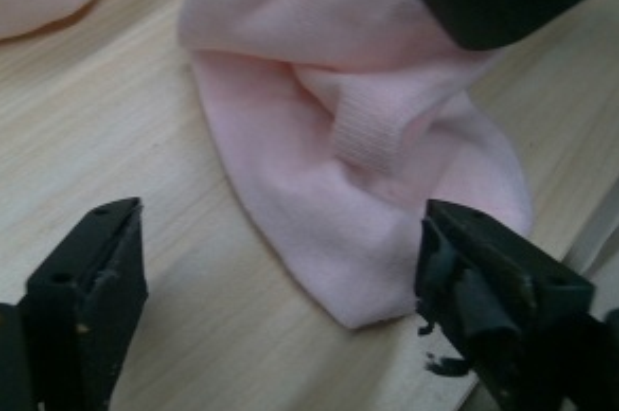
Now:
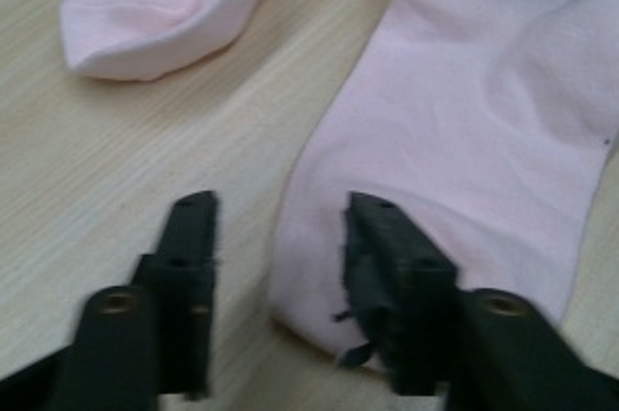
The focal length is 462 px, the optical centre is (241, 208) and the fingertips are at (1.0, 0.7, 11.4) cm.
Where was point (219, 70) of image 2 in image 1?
[61, 43]
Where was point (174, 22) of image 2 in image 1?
out of view
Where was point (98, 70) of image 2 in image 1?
out of view
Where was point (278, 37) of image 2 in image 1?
[134, 13]
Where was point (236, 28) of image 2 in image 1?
out of view
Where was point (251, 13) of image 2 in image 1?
out of view
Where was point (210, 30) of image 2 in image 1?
out of view
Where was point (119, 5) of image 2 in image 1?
out of view
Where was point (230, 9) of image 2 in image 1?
out of view
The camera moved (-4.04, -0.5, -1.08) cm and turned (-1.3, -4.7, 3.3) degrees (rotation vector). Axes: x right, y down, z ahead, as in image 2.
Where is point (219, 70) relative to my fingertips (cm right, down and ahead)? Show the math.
In image 1: (61, 43)
Lens distortion: small
Corrected for the turn = (61, 43) rotated by (1.3, 4.7, -3.3) degrees = (93, 45)
Parallax in x = 93 - 219 = -126 px
Pixels from centre = 93 - 241 = -148 px
Depth = (focal length * move right - pixels from centre * move ahead) / parallax = (462 * (-4.04) - (-148) * (-1.08)) / (-126) = (-1866.48 - 159.84) / (-126) = -2026.32 / (-126) = 16.1 cm
Right of the camera = (x - centre x) * depth / focal length = (219 - 241) * 16.1 / 462 = -0.8 cm
Down from the camera = (y - centre y) * depth / focal length = (70 - 208) * 16.1 / 462 = -4.8 cm
From the fingertips = (right, down, depth) - fingertips = (-0.8, -4.8, 16.1) - (1.0, 0.7, 11.4) = (-1.8, -5.5, 4.7) cm
Is that point where the fingertips would close? no
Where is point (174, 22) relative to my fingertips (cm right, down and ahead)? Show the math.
In image 1: out of view, so can't triangulate
Depth ~ 15.0 cm
Right of the camera = (x - centre x) * depth / focal length = (174 - 241) * 15.0 / 462 = -2.2 cm
Down from the camera = (y - centre y) * depth / focal length = (22 - 208) * 15.0 / 462 = -6.0 cm
From the fingertips = (right, down, depth) - fingertips = (-2.2, -6.0, 15.0) - (1.0, 0.7, 11.4) = (-3.2, -6.7, 3.6) cm
Is that point where the fingertips would close? no
